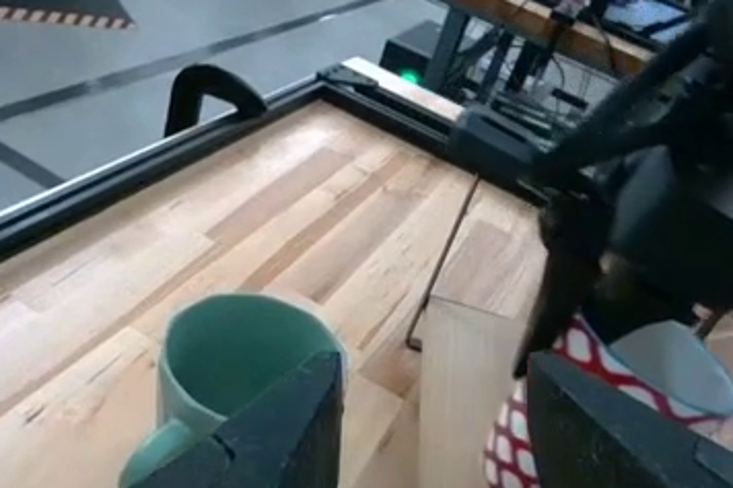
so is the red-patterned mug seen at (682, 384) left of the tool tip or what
no

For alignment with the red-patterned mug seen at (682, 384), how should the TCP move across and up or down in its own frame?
4.8 in right, 3.7 in down

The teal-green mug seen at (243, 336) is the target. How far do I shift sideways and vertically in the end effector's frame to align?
3.3 in left, 3.9 in down

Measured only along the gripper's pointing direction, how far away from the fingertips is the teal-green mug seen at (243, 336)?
8.8 in

